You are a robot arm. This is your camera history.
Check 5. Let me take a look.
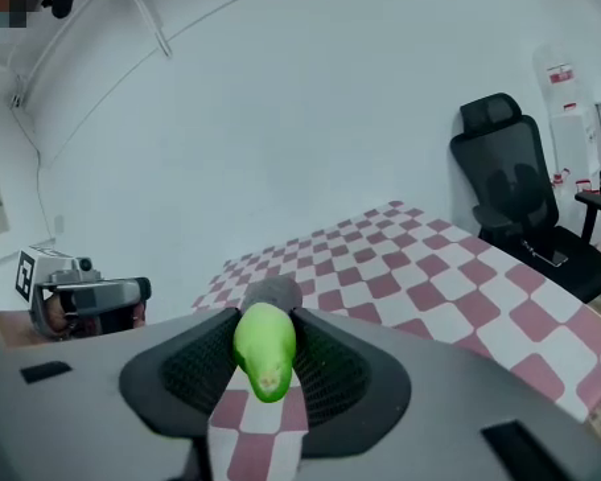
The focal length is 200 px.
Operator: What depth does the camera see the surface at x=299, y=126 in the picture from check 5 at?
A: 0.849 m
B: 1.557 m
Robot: A
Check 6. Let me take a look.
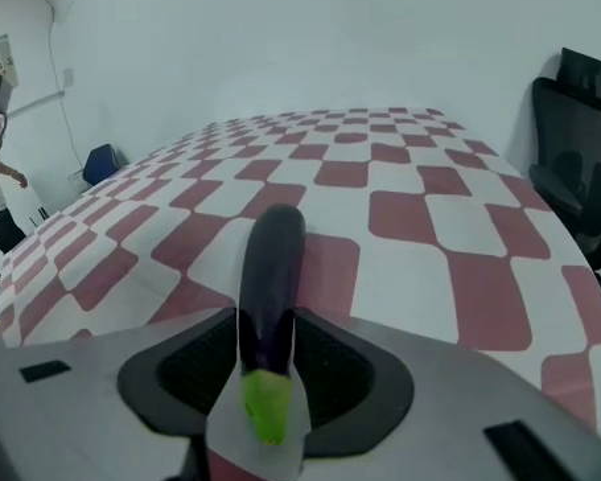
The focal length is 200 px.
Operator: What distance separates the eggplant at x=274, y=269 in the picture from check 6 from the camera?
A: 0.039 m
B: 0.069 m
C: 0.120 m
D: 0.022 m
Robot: C
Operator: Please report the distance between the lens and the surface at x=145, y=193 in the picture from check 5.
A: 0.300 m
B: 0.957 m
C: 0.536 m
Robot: B
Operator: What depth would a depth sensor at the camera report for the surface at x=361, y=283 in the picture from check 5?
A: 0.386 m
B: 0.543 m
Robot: B
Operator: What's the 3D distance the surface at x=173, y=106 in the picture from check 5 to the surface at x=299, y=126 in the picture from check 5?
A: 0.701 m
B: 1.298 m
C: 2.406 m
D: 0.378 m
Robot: A
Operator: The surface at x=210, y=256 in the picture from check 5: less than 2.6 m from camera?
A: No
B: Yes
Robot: B
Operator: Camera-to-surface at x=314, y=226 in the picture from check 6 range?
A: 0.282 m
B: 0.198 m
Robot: B
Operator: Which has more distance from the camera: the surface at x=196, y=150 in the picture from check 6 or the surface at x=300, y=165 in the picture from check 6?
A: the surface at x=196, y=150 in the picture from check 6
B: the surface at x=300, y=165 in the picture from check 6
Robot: A
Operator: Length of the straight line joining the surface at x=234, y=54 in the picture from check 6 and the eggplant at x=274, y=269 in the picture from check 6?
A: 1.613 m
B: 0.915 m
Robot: B
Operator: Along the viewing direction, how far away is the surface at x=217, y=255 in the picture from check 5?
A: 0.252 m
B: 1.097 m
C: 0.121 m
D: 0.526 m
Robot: B
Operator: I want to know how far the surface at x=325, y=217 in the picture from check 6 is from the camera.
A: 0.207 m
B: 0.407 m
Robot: A
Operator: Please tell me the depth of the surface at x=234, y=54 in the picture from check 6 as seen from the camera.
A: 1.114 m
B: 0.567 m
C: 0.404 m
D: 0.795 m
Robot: B
